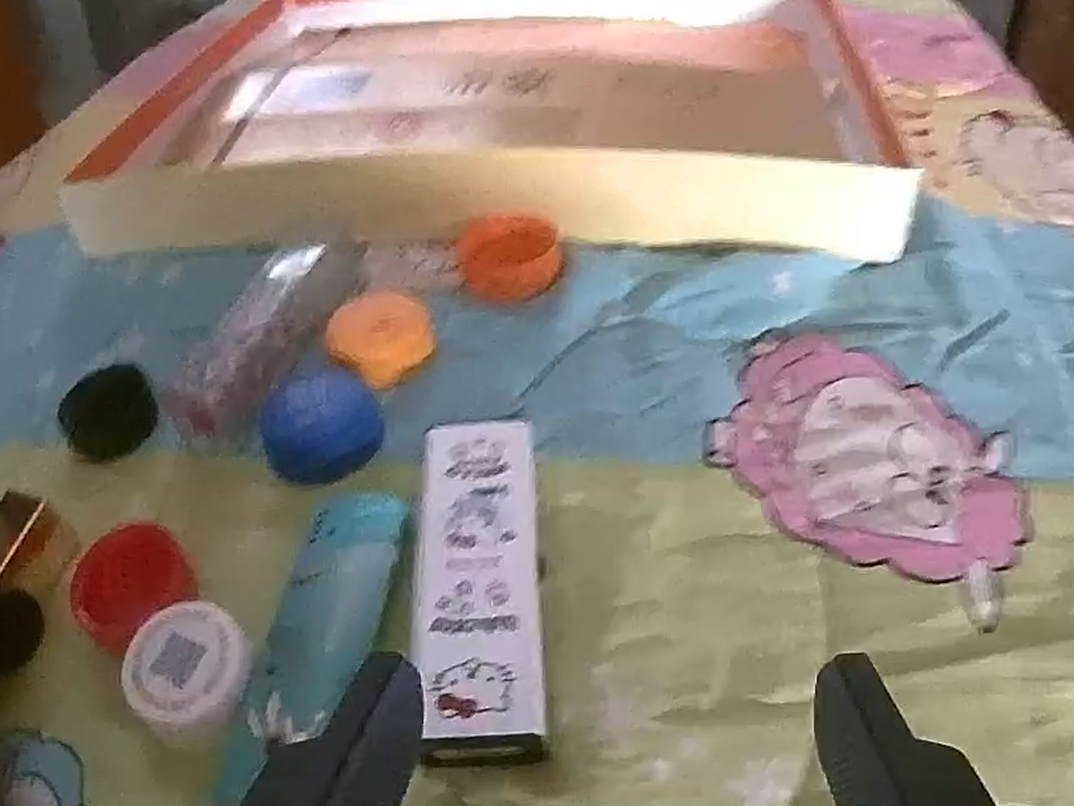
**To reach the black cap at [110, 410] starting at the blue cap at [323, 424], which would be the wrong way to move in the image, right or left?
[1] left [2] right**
[2]

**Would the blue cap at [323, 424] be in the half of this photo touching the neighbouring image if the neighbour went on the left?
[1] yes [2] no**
[1]

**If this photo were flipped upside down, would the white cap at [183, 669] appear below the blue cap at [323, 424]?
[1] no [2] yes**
[1]

